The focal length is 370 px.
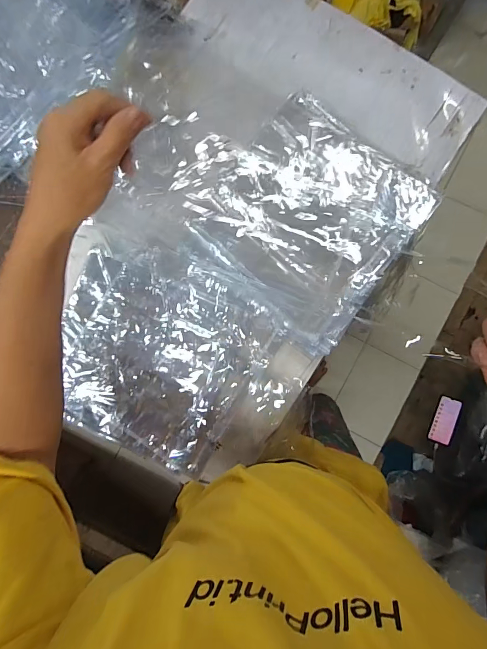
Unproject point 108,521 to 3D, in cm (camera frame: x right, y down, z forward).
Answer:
(-50.0, 73.0, 137.3)

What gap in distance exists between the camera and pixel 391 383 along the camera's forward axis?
130.3cm

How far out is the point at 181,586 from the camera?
0.836 ft

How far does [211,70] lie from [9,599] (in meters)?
0.637

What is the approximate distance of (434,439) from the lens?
1267 mm

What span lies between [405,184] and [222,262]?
0.902ft

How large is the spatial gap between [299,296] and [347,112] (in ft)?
0.942

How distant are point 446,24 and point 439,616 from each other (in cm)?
155.5

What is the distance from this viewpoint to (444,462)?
124.1cm

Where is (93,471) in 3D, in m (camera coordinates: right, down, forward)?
(-0.546, 0.536, 1.346)

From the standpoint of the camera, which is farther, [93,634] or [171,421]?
[171,421]

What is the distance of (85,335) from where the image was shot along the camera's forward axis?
528mm

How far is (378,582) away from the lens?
259 millimetres

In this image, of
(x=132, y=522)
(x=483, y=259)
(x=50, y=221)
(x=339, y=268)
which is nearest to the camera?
(x=50, y=221)

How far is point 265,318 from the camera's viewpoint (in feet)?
1.636

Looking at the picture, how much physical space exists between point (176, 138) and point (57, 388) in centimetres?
37.6

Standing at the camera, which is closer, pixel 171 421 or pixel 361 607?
pixel 361 607

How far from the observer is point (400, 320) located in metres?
1.261

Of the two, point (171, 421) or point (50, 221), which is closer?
point (50, 221)

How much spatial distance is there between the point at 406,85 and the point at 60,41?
1.611 ft

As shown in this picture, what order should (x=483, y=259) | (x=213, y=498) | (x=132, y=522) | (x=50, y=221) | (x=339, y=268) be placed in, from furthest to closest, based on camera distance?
1. (x=132, y=522)
2. (x=483, y=259)
3. (x=339, y=268)
4. (x=213, y=498)
5. (x=50, y=221)

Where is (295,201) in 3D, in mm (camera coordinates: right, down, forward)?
(72, -172, 516)

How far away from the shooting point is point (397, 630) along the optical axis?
22.5cm
